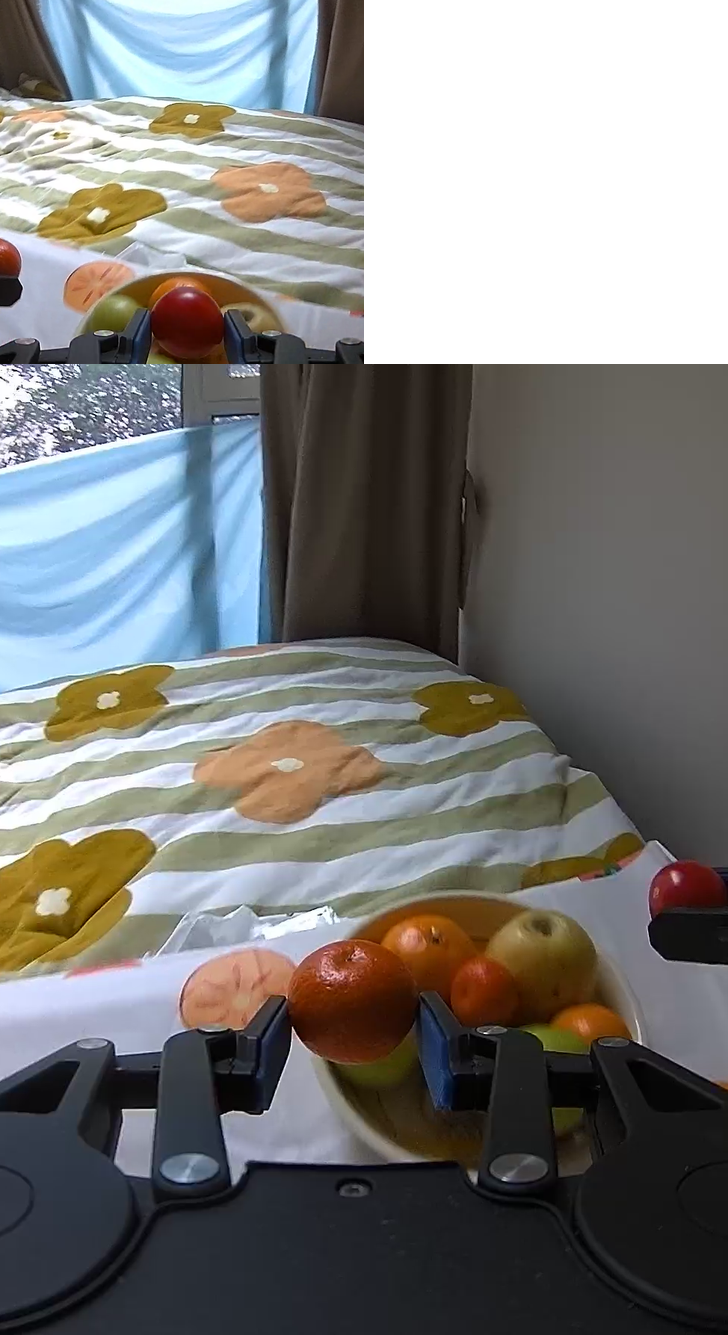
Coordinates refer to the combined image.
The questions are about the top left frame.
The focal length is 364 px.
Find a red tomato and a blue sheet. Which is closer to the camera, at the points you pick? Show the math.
Red tomato: at (187, 322), depth ≈ 13.4 cm
Blue sheet: at (179, 31), depth ≈ 142.3 cm
Compare the depths: 13.4 < 142.3
Closer: red tomato
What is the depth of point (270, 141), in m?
1.054
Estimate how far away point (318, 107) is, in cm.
134.2
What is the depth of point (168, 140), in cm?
110.0
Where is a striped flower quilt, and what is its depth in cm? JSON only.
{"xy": [228, 205], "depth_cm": 82.7}
